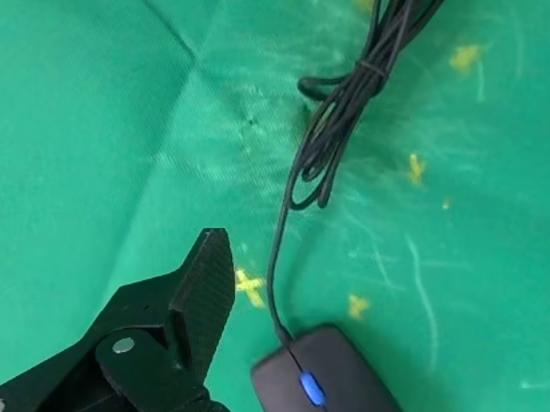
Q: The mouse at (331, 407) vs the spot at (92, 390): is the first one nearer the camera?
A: No.
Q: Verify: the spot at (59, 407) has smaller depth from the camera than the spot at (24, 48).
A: Yes.
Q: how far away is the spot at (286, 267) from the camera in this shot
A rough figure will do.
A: Its depth is about 30 cm.
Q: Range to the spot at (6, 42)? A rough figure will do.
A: Around 25 cm.
